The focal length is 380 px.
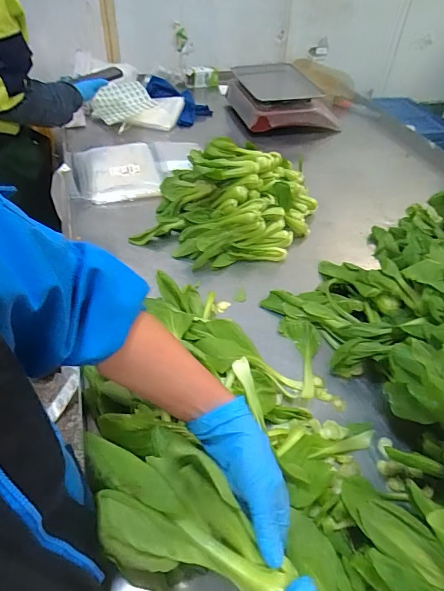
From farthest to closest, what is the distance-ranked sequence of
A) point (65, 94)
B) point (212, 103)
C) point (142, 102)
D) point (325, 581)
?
point (212, 103)
point (142, 102)
point (65, 94)
point (325, 581)

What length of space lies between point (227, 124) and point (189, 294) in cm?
86.6

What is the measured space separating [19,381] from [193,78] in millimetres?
1587

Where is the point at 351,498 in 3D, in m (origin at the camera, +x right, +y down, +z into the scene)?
(0.152, 0.239, 0.451)

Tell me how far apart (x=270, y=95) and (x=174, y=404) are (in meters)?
1.45

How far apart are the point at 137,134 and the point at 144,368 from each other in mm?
1022

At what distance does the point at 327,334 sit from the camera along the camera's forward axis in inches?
26.86

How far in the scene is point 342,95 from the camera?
147.9 centimetres

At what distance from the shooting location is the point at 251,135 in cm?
126.0

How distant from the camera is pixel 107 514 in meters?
0.36

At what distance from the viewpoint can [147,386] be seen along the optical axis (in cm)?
38.6

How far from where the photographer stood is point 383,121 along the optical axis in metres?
1.35

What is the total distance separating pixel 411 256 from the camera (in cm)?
63.9

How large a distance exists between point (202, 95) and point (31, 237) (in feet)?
4.76

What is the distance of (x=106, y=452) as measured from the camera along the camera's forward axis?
0.37 meters

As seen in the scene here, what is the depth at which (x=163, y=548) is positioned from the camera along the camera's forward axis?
0.33 meters

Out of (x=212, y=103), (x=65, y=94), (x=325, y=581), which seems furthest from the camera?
(x=212, y=103)

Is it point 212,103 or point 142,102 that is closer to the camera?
point 142,102

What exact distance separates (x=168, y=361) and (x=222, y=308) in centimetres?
34.1

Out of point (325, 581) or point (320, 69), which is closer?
point (325, 581)

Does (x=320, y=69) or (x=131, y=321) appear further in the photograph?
(x=320, y=69)

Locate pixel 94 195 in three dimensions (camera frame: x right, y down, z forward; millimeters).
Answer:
(-313, -245, 943)

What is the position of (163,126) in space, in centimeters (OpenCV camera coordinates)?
(-18.9, -54.8, 124.0)
